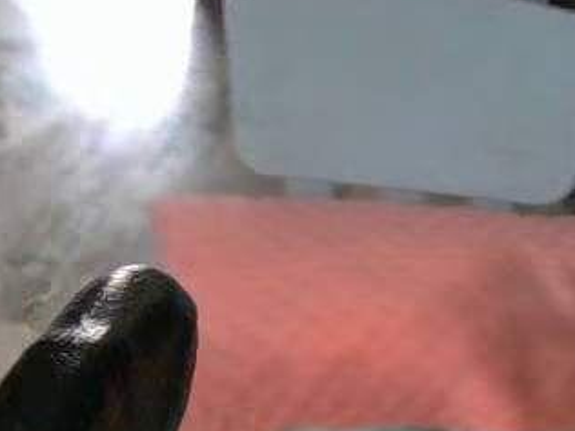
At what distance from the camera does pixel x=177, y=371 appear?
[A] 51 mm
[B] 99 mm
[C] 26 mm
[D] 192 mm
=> B
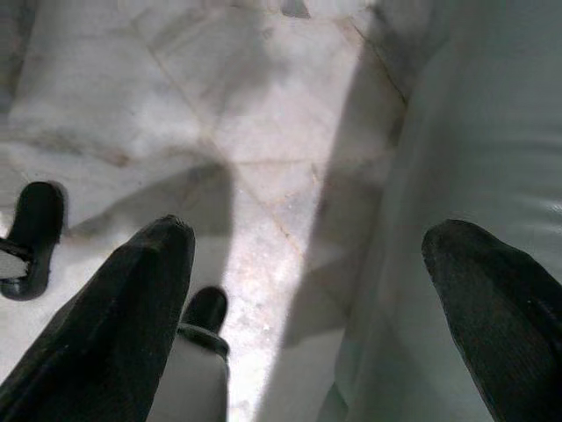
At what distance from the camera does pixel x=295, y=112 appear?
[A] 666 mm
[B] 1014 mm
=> A
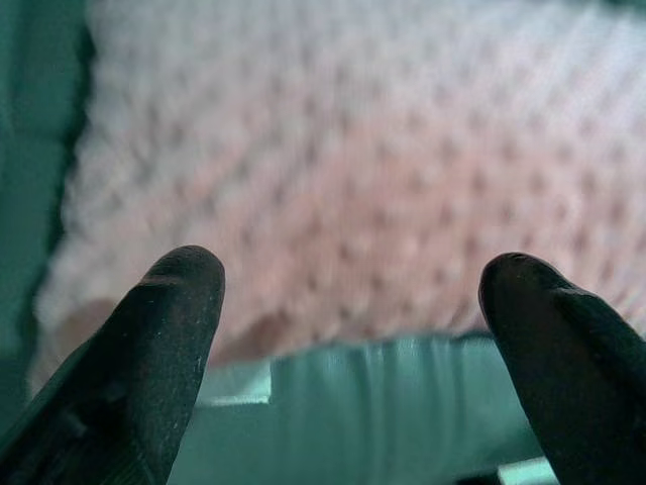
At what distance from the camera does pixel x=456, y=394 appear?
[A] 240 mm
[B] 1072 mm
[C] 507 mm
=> A
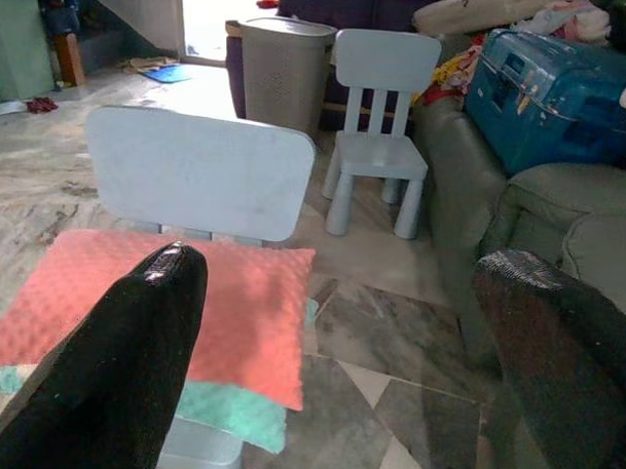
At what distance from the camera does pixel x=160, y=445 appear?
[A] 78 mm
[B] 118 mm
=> A
